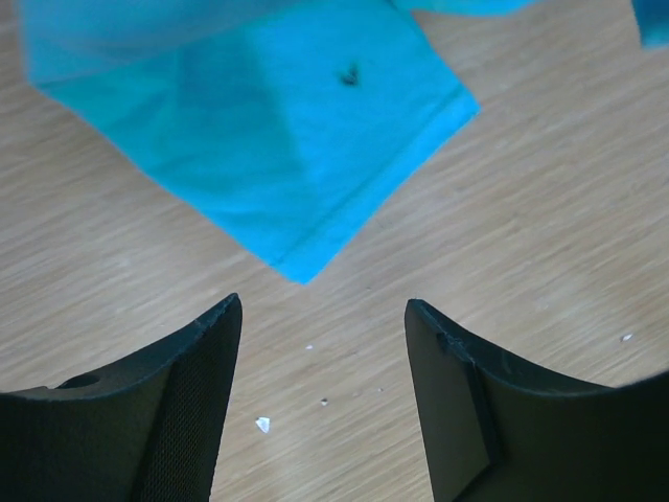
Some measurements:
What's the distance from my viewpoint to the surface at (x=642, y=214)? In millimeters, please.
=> 329 millimeters
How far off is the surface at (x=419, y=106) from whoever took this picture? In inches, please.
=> 9.2 inches
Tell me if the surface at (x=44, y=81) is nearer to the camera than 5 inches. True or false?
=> false
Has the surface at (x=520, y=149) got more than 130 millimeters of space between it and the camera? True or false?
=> true
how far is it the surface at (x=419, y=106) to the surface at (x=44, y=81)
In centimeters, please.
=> 18.6 centimeters
